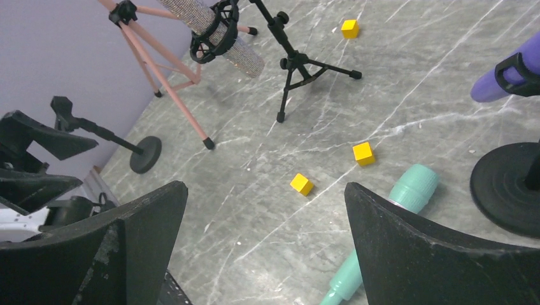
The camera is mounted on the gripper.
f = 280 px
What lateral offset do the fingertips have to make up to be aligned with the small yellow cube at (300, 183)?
right 4.7 cm
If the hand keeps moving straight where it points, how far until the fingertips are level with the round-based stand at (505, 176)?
10.8 cm
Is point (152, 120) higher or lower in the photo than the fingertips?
higher
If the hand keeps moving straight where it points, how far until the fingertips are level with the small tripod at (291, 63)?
36.5 cm
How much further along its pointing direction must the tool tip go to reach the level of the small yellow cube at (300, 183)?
16.9 cm
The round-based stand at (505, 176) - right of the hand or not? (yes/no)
yes
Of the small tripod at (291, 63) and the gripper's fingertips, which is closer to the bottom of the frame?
the gripper's fingertips
